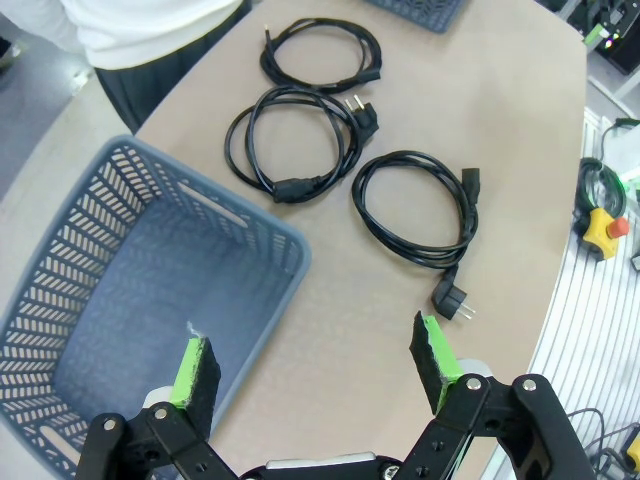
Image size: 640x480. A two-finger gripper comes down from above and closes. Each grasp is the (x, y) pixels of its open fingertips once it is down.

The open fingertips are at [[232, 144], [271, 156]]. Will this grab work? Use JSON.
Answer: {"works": true}

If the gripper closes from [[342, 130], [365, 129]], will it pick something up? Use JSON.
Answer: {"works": false, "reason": "too_narrow"}

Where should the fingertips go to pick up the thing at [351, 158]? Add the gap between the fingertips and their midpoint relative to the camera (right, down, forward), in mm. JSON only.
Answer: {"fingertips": [[328, 145], [365, 155]], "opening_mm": 47, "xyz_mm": [31, -119, 441]}

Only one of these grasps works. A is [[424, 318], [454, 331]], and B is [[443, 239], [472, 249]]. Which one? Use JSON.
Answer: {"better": "B", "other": "slips"}

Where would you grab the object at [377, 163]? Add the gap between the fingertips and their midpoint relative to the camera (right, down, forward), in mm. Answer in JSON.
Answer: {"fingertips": [[410, 278], [422, 237]], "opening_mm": 52, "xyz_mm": [110, 14, 413]}

